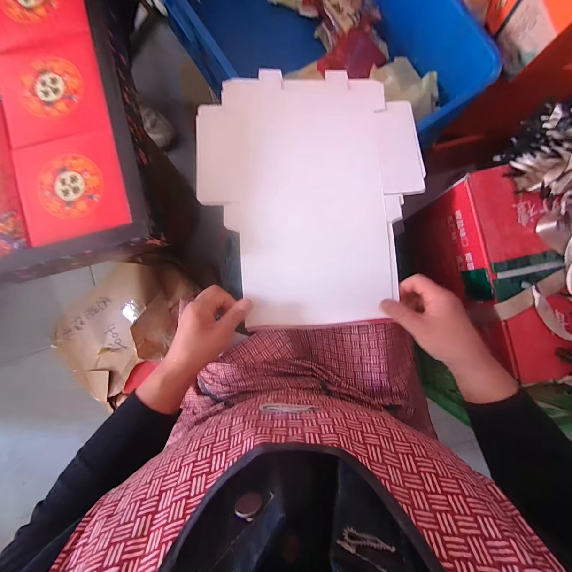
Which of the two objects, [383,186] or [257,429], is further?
[383,186]

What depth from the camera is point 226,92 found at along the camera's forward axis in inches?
14.60

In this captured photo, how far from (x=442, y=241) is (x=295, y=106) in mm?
296

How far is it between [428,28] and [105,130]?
1.741ft

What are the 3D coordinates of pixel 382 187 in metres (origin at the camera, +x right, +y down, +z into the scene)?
(0.128, -0.131, 0.356)

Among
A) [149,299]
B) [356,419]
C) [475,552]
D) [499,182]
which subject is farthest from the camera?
[149,299]

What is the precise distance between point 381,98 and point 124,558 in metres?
0.532

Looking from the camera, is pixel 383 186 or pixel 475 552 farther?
pixel 383 186

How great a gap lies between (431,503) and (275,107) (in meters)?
0.446

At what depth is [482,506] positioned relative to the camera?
15.9 centimetres

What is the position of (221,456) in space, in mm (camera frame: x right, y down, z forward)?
(-44, 117, 184)

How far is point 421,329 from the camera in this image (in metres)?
0.303

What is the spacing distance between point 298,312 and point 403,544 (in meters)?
0.243

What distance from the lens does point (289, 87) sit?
0.384 metres

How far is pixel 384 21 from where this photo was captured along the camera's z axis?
503 mm

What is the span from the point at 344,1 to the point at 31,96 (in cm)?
52.8

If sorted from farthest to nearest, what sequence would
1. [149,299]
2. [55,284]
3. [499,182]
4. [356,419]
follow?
[55,284] → [149,299] → [499,182] → [356,419]

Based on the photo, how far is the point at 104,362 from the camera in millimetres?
613

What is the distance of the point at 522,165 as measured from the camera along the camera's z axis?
0.329m

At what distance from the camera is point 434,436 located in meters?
0.428

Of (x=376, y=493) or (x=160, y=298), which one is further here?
(x=160, y=298)

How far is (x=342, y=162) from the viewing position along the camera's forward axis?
14.61 inches

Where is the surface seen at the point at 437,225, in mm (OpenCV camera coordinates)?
(235, -93, 414)
